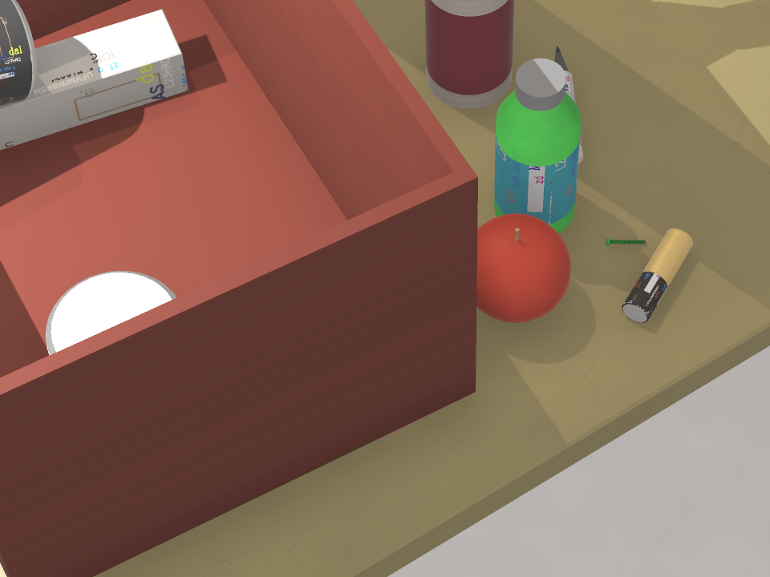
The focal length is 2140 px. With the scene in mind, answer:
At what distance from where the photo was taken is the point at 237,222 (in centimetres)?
137.8

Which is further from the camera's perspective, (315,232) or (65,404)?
(315,232)

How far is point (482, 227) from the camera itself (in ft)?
4.300

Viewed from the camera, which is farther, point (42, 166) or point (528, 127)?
point (42, 166)

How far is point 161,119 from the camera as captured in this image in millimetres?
1427

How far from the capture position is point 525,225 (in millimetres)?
1299

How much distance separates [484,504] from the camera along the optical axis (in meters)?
1.274

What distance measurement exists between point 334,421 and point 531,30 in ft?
1.176

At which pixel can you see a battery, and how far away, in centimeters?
(657,276), 132.8 centimeters

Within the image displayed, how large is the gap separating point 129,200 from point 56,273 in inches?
2.79

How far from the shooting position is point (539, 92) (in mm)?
1266

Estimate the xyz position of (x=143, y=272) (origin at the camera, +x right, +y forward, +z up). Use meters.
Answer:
(-0.153, 1.359, 0.010)

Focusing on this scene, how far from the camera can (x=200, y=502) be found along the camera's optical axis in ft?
4.071

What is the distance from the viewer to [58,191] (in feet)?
4.581

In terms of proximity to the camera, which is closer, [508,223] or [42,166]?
[508,223]

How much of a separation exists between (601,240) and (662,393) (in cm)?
11.6

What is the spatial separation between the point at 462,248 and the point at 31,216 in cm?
34.8

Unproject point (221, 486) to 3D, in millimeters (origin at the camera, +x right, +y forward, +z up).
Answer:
(-95, 1239, -115)
